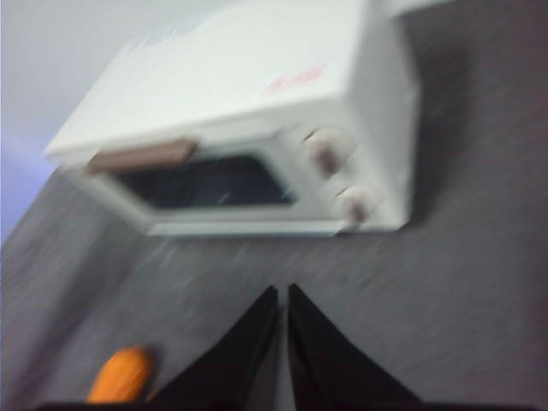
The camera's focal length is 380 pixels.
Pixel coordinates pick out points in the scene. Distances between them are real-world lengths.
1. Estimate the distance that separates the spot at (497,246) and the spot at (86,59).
~31.8 in.
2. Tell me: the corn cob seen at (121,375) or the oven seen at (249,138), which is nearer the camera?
The oven.
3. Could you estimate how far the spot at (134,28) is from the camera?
~28.9 in.
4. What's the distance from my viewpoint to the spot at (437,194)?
~16.2 in.
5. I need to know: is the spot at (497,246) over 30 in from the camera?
No.
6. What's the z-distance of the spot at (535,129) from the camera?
~16.0 in.
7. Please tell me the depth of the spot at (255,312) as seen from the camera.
~3.9 in.
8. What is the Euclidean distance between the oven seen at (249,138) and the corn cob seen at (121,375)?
~11.7 in.
